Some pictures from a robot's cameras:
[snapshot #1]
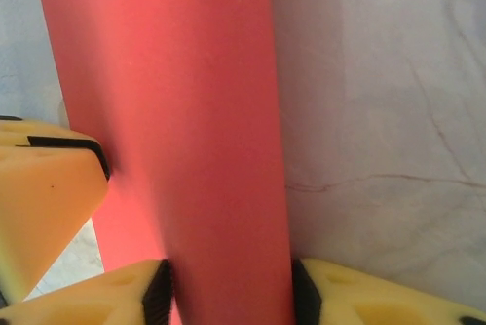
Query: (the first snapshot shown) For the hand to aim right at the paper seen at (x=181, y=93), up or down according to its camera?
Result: Up
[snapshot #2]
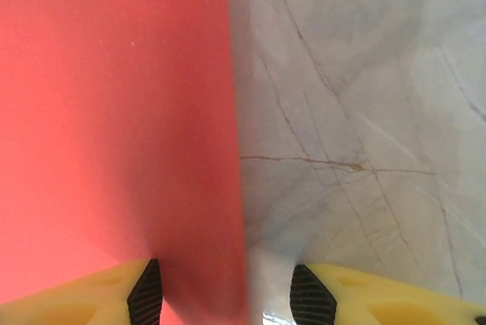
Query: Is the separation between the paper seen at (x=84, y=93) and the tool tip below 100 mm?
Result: Yep
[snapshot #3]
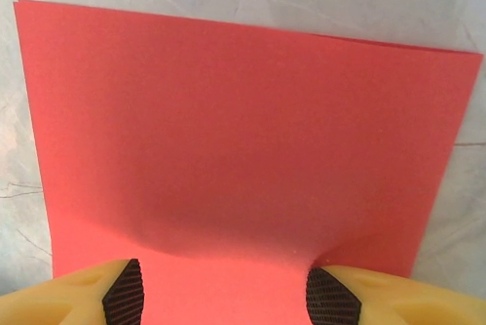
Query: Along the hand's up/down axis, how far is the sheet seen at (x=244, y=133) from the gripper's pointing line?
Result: Up by 37 mm
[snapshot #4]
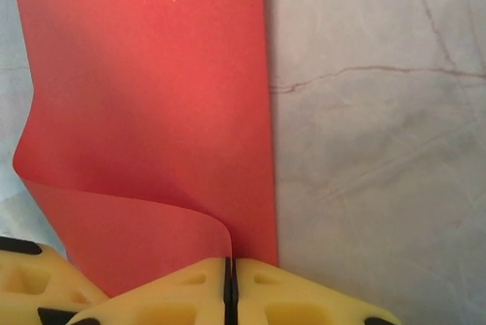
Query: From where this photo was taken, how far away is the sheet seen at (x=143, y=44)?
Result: 89 mm
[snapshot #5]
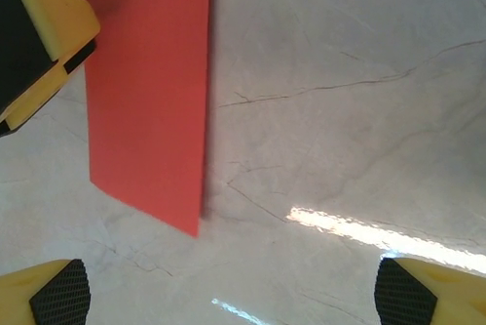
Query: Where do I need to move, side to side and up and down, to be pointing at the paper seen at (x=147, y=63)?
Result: Left by 40 mm / up by 21 mm
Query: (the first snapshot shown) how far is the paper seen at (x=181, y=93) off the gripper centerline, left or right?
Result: Left by 10 mm
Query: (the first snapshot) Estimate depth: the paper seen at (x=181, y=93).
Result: 72 mm
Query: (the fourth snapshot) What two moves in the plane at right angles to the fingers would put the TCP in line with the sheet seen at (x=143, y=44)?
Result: Left by 21 mm / up by 52 mm
